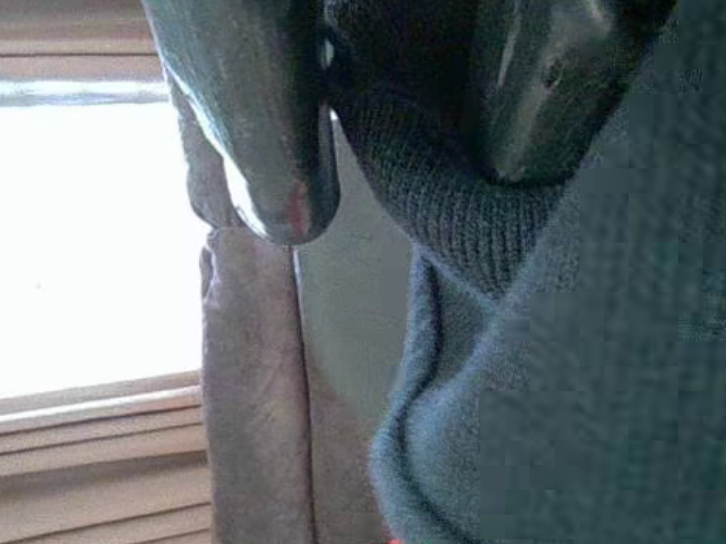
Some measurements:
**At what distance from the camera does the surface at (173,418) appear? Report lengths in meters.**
About 1.220 m

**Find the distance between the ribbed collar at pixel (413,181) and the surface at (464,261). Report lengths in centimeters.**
About 1.2 cm

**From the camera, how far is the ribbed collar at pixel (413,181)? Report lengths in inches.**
About 3.0 in

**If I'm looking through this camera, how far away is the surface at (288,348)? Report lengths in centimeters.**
About 88.6 cm

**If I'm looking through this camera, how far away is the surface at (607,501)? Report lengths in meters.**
About 0.064 m

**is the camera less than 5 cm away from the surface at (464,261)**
No

